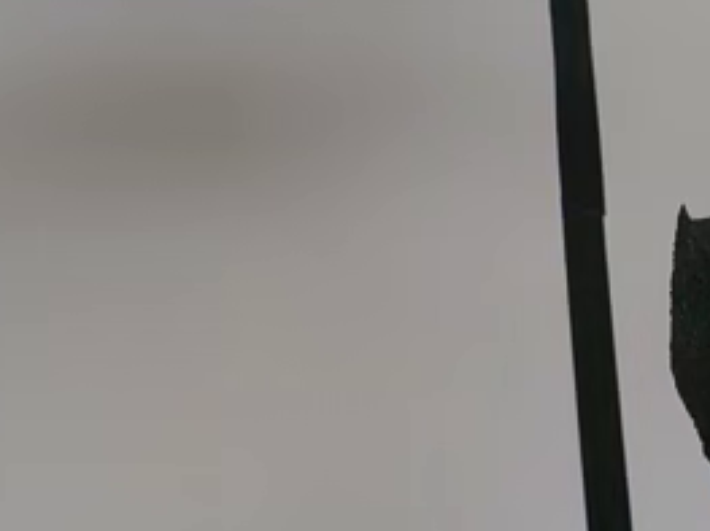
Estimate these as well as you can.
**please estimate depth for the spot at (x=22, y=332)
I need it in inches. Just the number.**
17.5

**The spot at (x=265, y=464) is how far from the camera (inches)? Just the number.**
16.8

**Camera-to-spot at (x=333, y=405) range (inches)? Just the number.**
17.2

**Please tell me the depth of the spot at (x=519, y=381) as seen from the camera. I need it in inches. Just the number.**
17.3

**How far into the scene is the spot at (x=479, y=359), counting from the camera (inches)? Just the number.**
17.4

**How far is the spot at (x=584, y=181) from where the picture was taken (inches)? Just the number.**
18.5

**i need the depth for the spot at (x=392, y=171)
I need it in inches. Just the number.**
18.6

